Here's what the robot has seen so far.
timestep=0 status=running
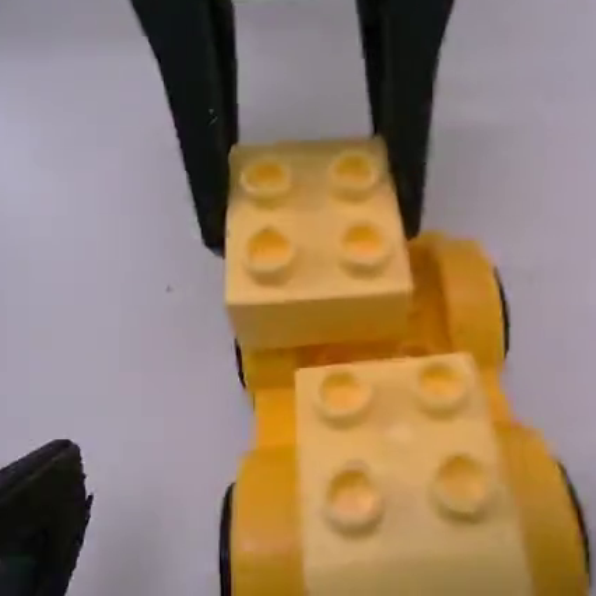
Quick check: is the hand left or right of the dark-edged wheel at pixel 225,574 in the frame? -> right
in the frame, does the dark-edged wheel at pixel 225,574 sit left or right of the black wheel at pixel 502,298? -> left
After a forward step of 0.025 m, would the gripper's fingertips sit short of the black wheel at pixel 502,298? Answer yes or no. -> yes
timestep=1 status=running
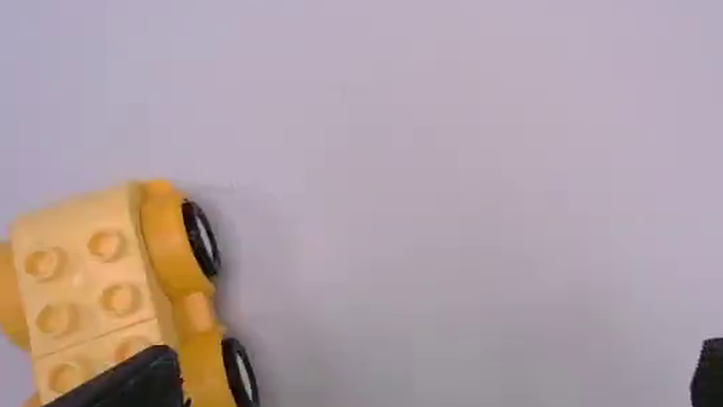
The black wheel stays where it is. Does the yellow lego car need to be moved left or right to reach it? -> right
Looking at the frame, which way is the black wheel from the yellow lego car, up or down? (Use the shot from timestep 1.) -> down
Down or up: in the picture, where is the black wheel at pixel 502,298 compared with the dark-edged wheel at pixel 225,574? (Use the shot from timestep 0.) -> up
